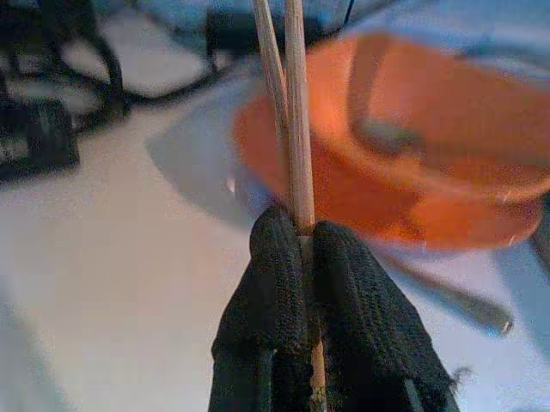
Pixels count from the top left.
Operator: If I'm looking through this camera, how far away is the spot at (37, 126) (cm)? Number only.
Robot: 23.5
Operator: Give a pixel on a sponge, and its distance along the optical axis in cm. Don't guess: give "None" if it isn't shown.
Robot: None
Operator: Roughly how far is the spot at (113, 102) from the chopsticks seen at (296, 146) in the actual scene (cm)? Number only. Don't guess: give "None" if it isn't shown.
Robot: 24.3
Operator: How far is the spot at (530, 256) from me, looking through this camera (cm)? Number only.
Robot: 23.2
